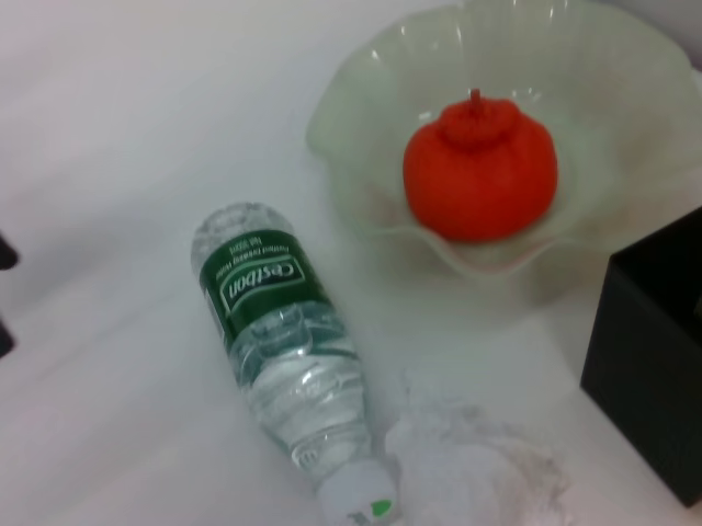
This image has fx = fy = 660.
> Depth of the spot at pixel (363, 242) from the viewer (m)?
0.41 m
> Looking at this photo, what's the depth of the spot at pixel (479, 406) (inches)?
13 in
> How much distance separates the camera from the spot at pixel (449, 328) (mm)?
363 mm
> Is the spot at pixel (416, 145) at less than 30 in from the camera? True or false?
True
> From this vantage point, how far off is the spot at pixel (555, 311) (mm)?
357 mm
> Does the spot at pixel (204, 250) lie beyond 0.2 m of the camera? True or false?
True
